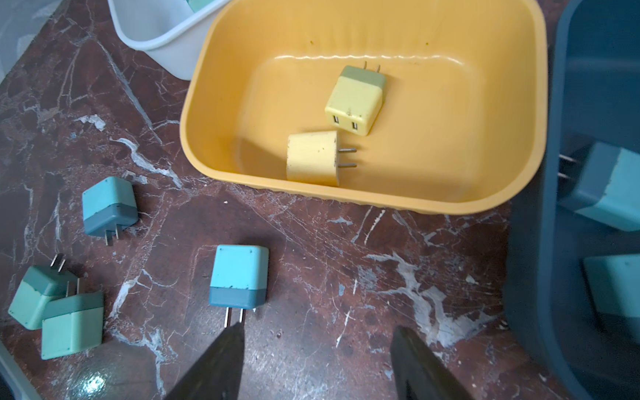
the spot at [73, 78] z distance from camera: 13.0 in
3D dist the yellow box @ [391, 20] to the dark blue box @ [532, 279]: 8.0 in
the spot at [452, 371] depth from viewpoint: 7.1 in
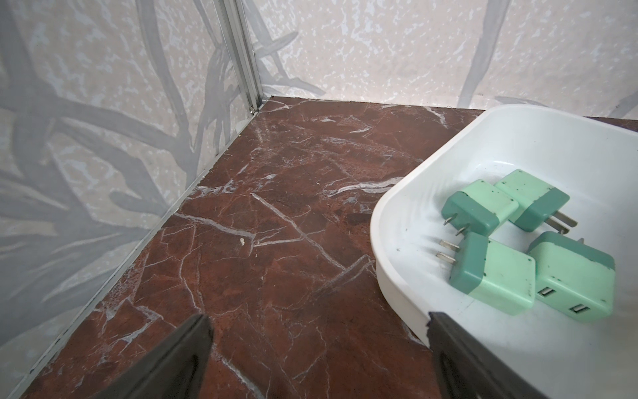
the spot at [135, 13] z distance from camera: 10.0 in
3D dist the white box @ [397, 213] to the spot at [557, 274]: 4.3 in
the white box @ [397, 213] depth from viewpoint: 7.4 in
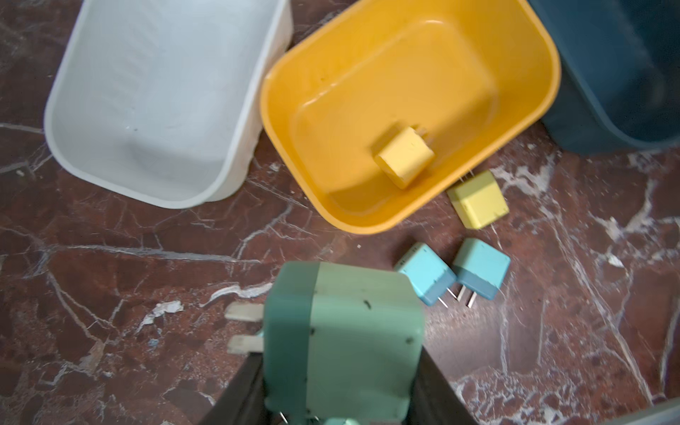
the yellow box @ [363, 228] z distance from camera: 7.7 in
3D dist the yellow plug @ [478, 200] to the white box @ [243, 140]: 9.1 in
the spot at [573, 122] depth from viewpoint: 9.0 in
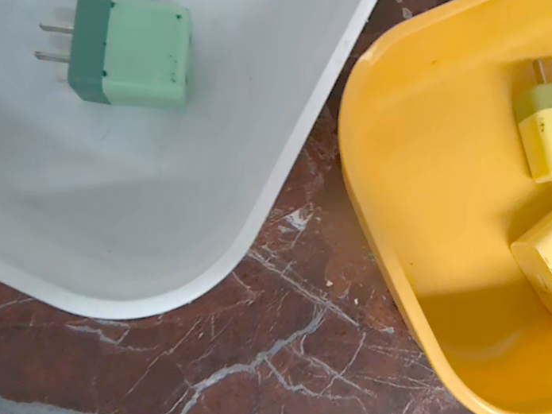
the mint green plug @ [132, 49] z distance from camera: 9.4 in
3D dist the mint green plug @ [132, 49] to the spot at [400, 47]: 4.5 in
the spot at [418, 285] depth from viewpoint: 10.2 in
